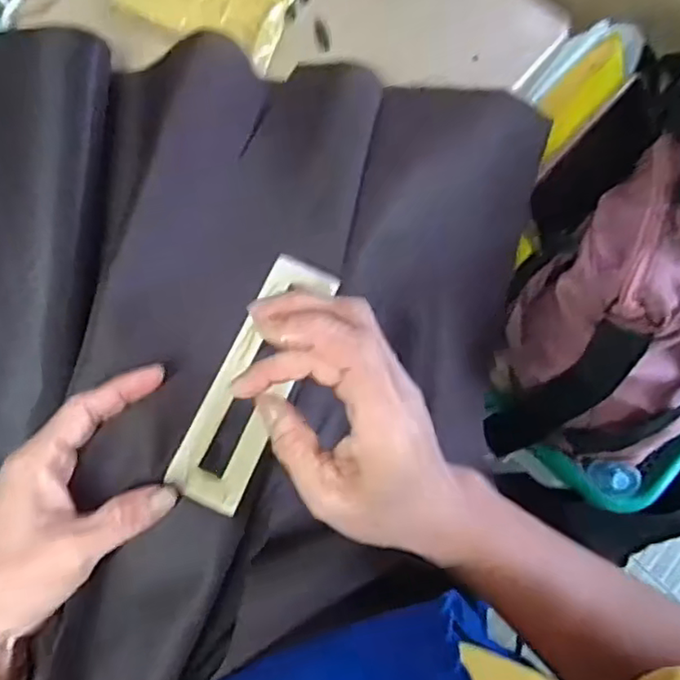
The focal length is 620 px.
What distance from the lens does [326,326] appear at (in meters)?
0.25

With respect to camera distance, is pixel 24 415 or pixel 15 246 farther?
pixel 15 246

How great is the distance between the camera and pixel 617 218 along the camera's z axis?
0.52 meters

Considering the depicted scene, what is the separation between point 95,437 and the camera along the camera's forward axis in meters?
0.31

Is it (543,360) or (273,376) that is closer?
(273,376)

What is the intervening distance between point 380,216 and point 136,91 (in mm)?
186

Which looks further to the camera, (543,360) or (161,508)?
(543,360)

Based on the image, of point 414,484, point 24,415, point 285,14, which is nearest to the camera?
point 414,484

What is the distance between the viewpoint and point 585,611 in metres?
0.33

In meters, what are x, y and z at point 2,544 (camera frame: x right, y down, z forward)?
(-0.153, 0.093, 0.254)

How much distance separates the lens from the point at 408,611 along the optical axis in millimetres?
278

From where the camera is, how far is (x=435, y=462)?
30.3 centimetres

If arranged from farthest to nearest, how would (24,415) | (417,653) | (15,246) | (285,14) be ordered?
(285,14) > (15,246) > (24,415) > (417,653)

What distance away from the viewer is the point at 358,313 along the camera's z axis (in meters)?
0.28

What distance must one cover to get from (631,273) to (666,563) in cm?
104.4

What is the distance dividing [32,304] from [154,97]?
0.541 feet

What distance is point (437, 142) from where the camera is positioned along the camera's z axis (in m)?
0.46

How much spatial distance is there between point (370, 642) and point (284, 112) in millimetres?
336

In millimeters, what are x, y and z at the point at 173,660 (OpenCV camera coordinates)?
(-86, 164, 294)

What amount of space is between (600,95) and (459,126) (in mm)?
197

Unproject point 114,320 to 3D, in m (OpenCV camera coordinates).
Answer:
(-0.134, -0.010, 0.350)

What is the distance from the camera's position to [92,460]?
30.4 cm

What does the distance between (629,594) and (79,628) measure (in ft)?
0.96
